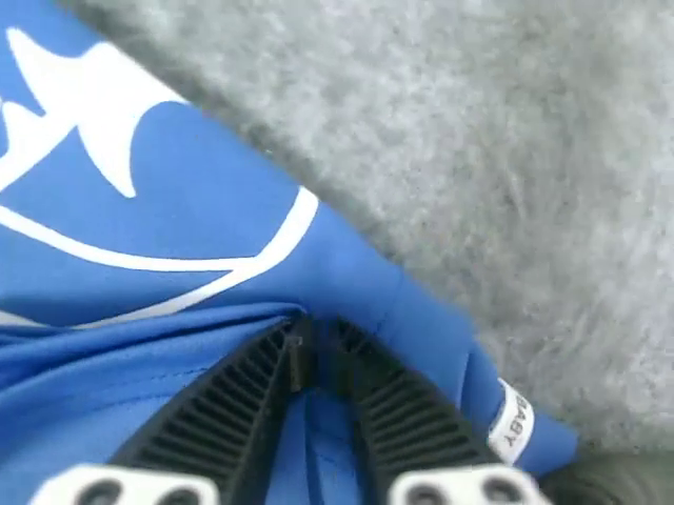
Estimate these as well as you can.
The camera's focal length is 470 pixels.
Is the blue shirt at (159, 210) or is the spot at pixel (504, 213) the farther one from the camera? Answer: spot at pixel (504, 213)
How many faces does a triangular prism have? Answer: Five faces
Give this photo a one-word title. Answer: Fabric
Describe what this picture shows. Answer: A gripper with two dark ridged fingers is over a piece of blue fabric with a white printed design, which lies on a mottled grey surface.
